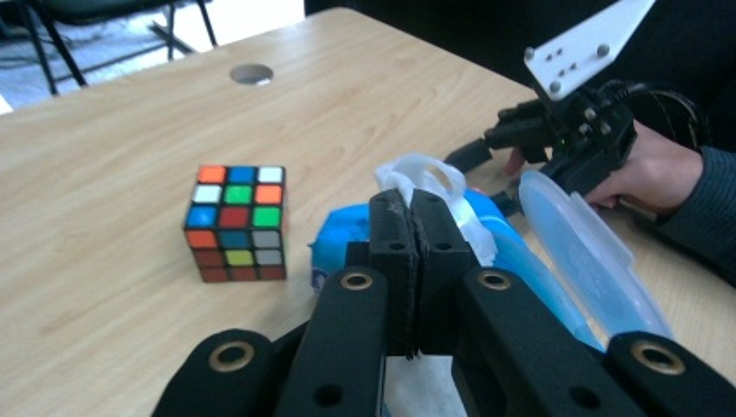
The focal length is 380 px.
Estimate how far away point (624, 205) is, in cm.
35.1
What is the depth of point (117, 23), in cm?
176.4
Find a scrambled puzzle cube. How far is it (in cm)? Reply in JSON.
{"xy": [236, 218], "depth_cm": 22.2}
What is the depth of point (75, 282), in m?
0.245
